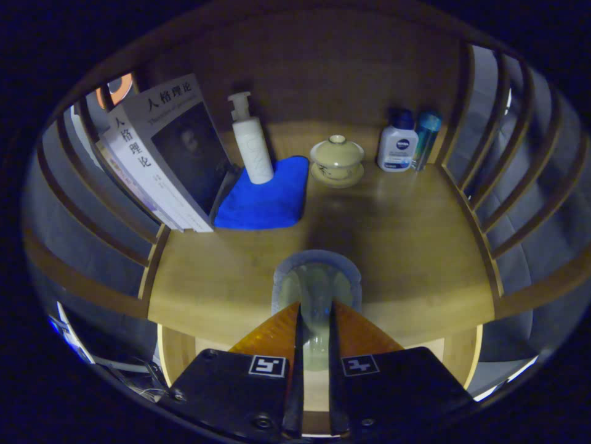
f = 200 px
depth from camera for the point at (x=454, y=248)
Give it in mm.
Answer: The point at (x=454, y=248) is at a depth of 212 mm.
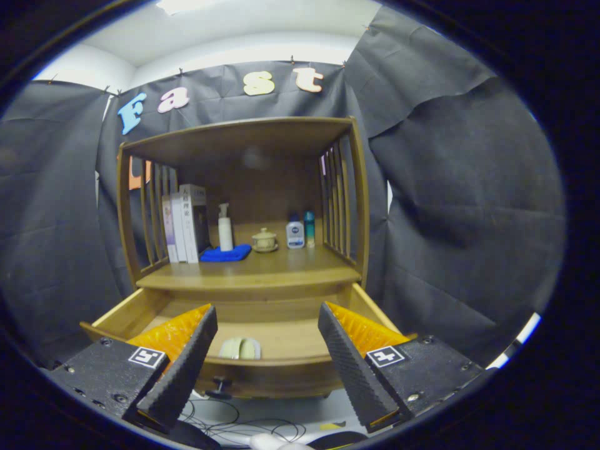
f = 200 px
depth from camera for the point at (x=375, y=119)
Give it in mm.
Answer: The point at (x=375, y=119) is at a depth of 866 mm.
